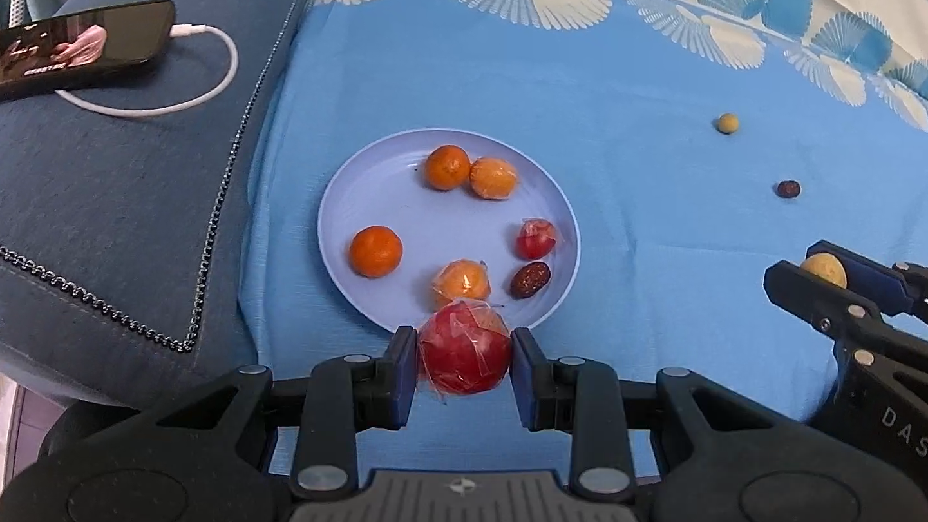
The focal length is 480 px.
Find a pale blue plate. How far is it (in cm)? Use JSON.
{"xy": [352, 203], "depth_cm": 37.0}
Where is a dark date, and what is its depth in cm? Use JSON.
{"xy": [530, 279], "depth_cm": 34.6}
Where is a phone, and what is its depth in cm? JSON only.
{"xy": [71, 50], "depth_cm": 20.5}
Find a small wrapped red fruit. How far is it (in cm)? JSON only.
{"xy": [535, 239], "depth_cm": 36.2}
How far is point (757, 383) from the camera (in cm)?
33.7
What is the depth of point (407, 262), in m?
0.355
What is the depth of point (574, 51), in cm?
56.0
